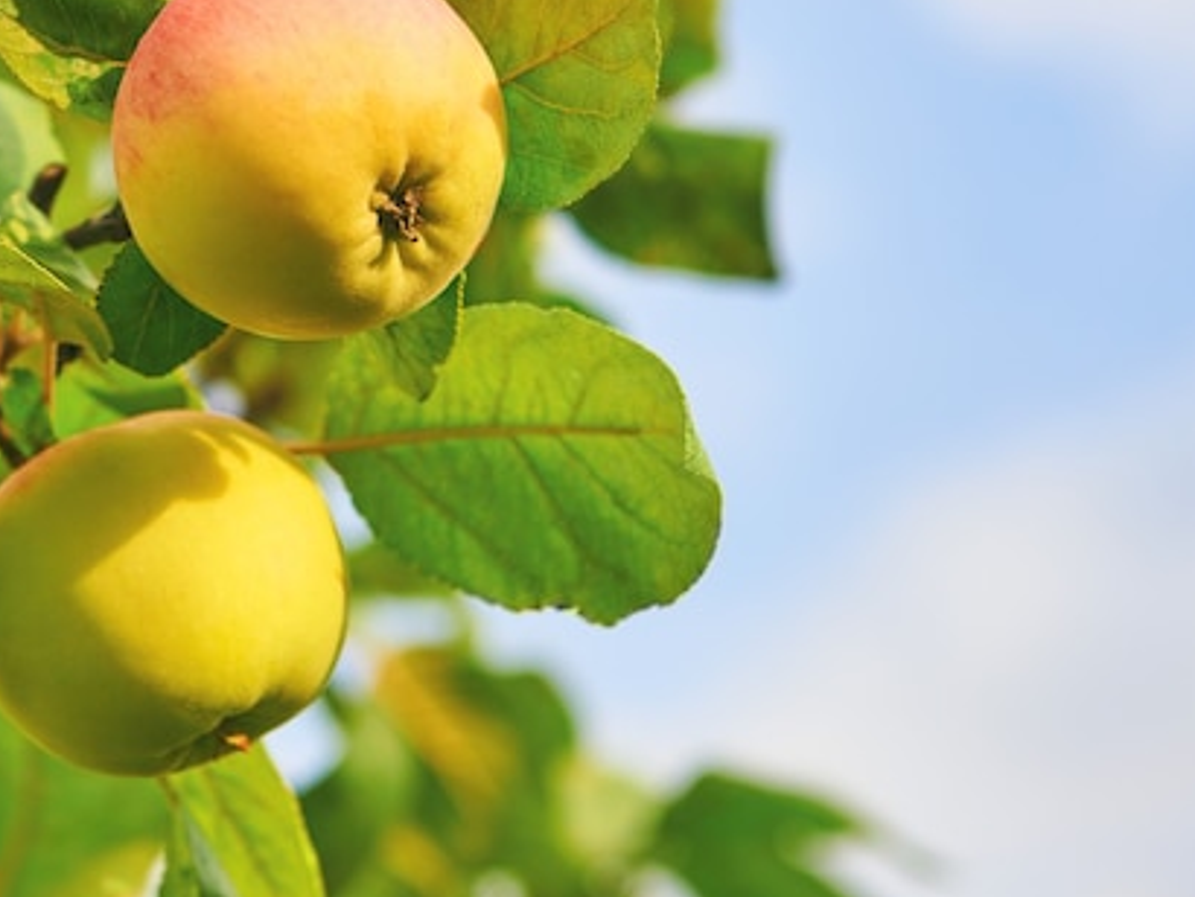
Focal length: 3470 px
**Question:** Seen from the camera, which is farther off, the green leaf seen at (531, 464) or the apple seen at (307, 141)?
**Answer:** The green leaf.

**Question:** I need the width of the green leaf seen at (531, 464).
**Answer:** About 57 millimetres.

